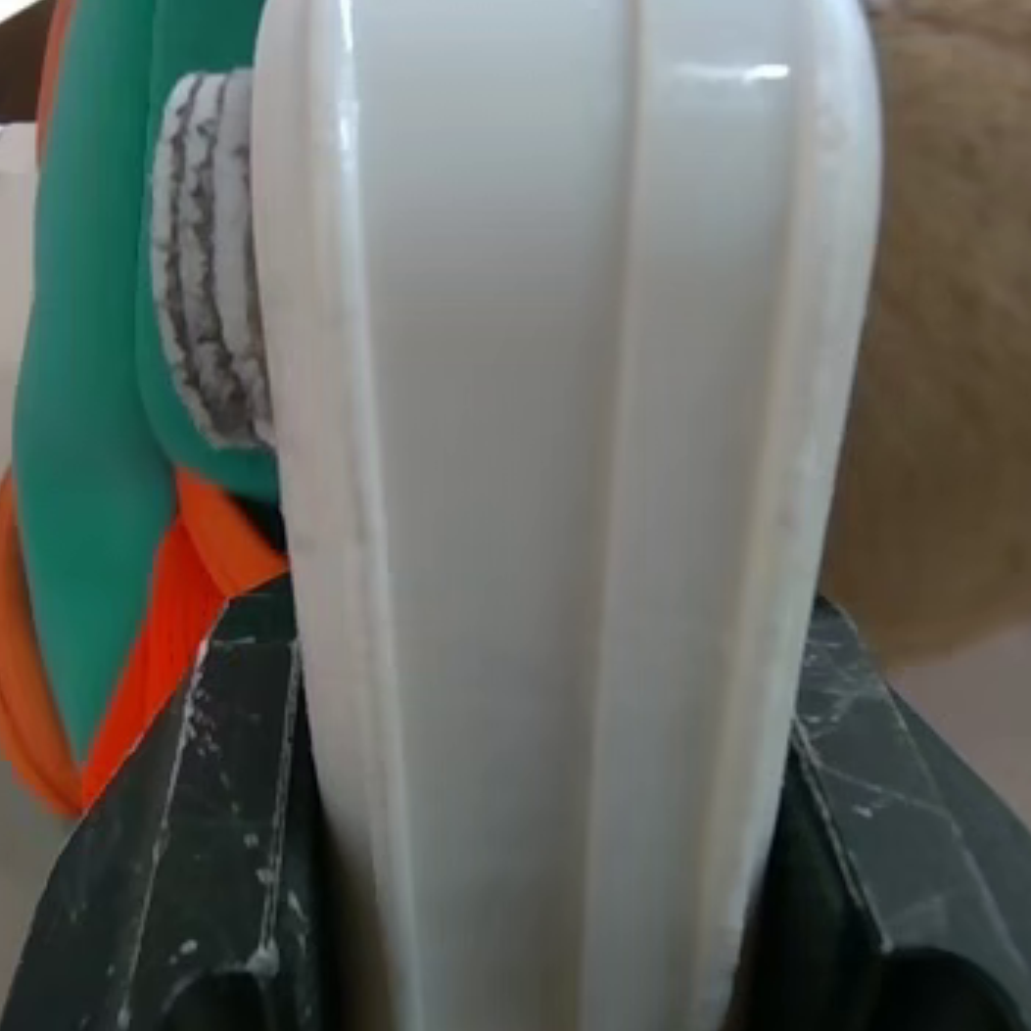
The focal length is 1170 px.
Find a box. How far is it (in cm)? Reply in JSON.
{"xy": [577, 406], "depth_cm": 5.5}
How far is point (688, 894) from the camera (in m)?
0.061
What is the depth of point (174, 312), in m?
0.066
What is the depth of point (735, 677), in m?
0.057
